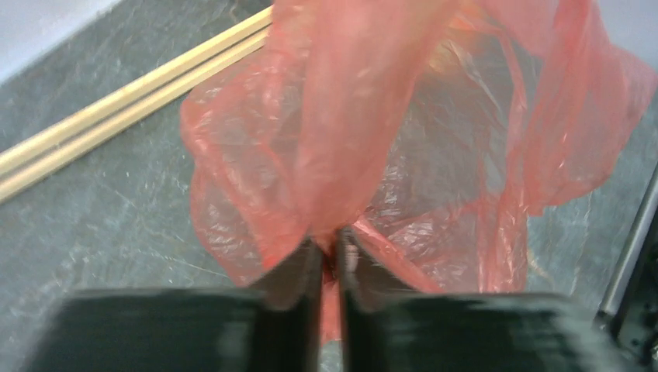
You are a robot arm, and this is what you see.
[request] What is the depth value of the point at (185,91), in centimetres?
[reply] about 41.0 cm
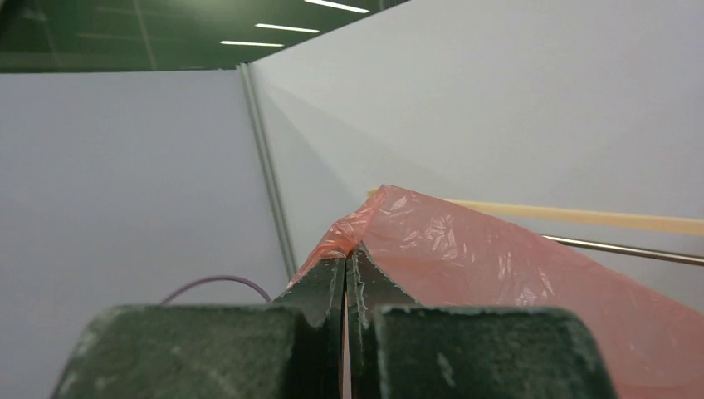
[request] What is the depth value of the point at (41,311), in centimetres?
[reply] about 67.1 cm
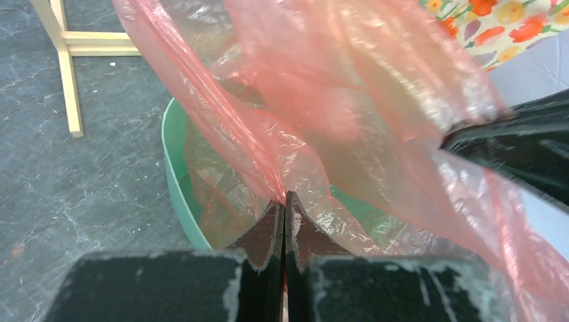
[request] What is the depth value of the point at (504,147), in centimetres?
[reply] about 13.2 cm
